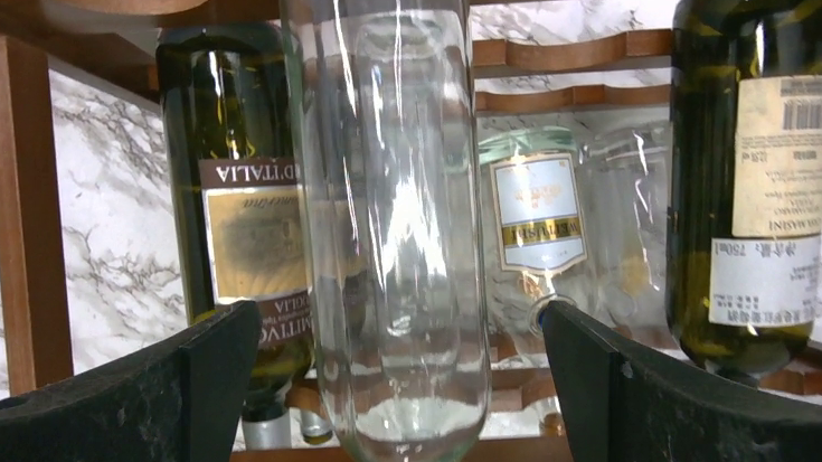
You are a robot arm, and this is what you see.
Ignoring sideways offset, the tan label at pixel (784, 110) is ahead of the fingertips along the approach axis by 12.0 cm.
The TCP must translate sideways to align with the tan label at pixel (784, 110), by 18.3 cm right.
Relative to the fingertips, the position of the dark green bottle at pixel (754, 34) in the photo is higher.
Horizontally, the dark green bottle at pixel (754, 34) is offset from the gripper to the right.
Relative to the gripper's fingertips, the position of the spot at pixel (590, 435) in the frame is lower.
